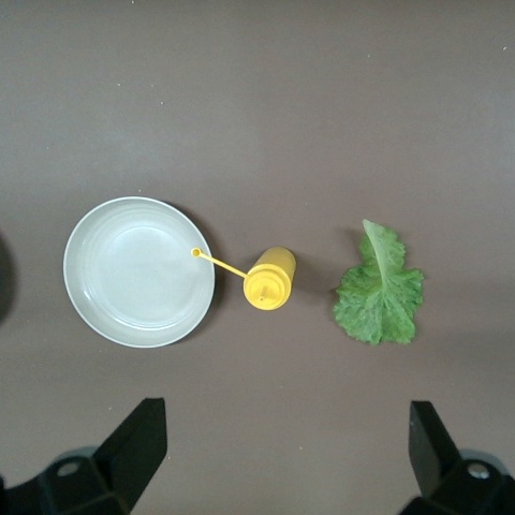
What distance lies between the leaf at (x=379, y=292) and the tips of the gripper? 376 millimeters
